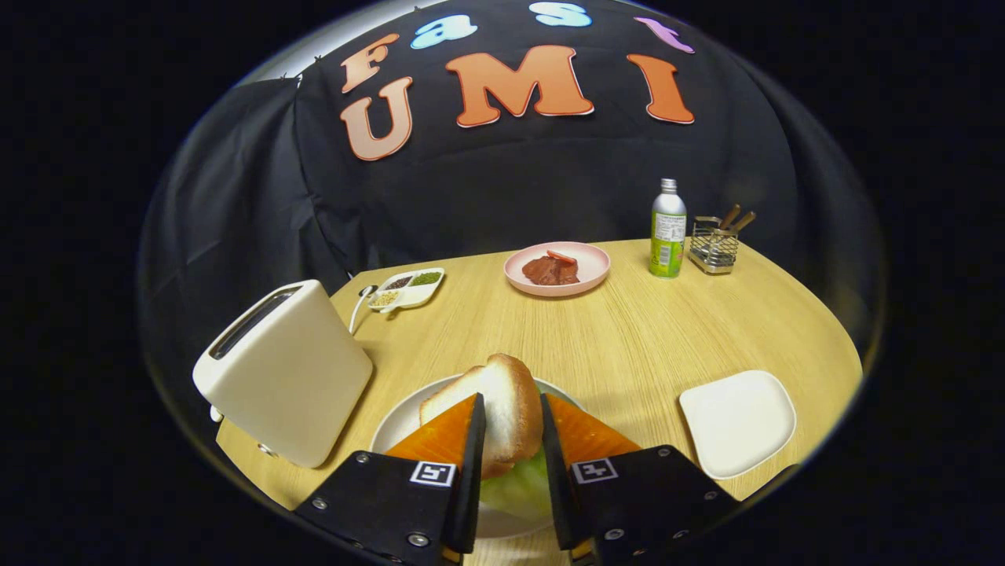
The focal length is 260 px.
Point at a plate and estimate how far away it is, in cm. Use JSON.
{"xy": [591, 256], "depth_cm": 52.9}
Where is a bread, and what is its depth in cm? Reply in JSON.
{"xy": [524, 431], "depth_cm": 10.8}
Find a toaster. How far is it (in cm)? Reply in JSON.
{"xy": [305, 391], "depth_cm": 16.9}
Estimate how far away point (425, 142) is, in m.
0.62
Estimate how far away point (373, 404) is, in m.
0.26
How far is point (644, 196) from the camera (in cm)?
60.3
